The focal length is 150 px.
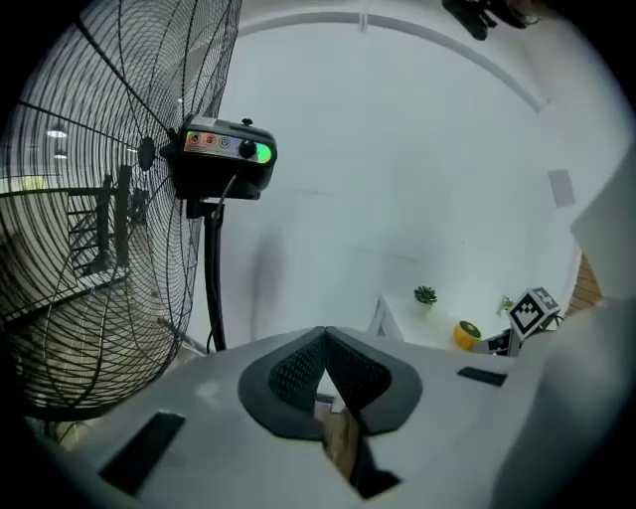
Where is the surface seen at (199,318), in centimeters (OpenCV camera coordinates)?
(-59.3, 31.7, 59.8)

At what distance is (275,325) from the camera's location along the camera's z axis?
570 millimetres

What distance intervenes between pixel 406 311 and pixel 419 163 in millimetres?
468

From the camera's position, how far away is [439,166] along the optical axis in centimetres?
38.0

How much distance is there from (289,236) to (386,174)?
36.9 centimetres

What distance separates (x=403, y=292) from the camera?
0.477 metres

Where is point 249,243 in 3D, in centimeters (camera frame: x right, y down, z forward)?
(-25.1, -4.2, 51.9)

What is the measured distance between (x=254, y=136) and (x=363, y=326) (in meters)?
0.633

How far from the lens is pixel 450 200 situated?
1.301 ft

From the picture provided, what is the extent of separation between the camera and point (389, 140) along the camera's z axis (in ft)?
1.282

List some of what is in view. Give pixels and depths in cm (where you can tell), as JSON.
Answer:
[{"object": "control box", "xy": [224, 159], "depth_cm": 19.4}, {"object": "big floor fan", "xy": [89, 230]}]

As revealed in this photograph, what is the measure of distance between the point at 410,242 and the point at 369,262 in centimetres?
15.4

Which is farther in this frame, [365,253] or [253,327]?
[253,327]

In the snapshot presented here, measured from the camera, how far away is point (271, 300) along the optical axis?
0.552 m

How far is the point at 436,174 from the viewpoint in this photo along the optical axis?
0.388 meters

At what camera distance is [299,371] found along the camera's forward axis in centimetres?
7.3

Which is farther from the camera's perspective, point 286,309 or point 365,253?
point 286,309

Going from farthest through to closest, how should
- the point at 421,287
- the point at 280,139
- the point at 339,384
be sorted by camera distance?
the point at 280,139
the point at 421,287
the point at 339,384
